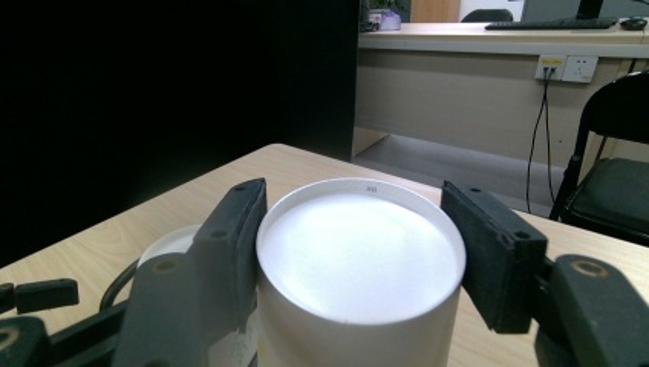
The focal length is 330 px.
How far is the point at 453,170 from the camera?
5.269 feet

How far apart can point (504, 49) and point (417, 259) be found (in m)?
1.46

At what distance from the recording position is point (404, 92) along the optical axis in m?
1.61

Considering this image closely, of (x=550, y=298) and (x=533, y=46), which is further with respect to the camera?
(x=533, y=46)

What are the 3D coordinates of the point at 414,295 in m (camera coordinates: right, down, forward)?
(0.020, 0.025, 0.072)

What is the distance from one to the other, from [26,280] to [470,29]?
1660 mm

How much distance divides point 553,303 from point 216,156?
1.06 meters

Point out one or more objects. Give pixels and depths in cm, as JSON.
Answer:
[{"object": "top cup", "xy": [360, 253], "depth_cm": 8.3}]

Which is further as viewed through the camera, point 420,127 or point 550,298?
point 420,127

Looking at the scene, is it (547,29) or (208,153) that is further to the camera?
(547,29)

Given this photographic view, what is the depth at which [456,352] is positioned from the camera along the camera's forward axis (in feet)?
0.89

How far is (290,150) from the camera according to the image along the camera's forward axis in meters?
0.66

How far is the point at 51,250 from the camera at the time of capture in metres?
0.43

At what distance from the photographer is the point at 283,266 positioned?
0.08 m

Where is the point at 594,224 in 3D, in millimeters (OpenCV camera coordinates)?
(653, 99, 796)

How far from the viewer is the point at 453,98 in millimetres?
1474

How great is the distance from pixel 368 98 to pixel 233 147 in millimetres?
911

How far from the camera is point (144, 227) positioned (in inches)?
18.14
